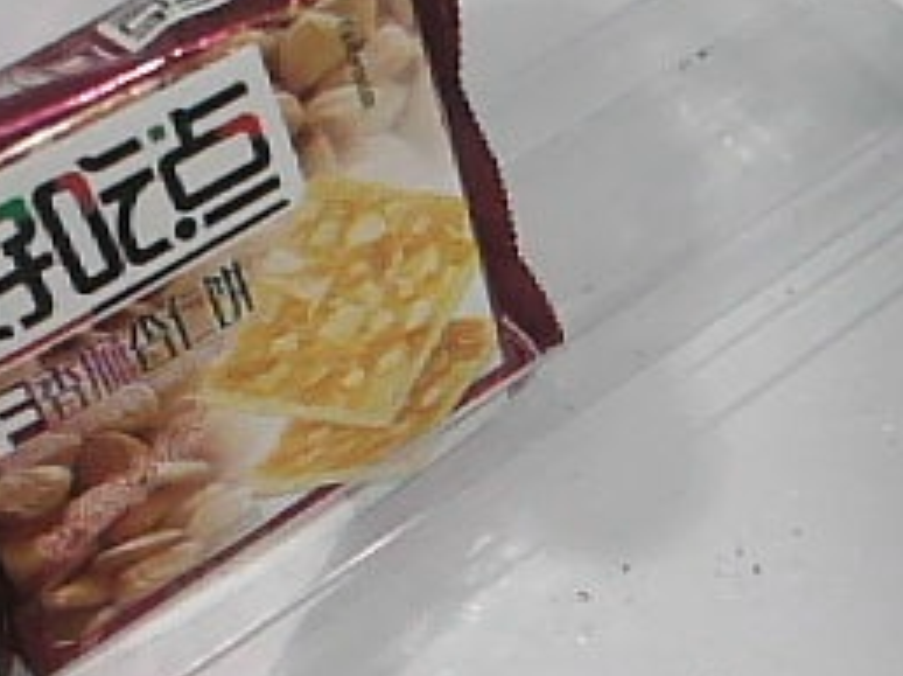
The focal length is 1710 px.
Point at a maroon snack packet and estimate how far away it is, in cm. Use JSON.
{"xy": [173, 281], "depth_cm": 32.9}
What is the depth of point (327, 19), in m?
0.327
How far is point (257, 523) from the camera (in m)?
0.371
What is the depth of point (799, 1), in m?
0.505
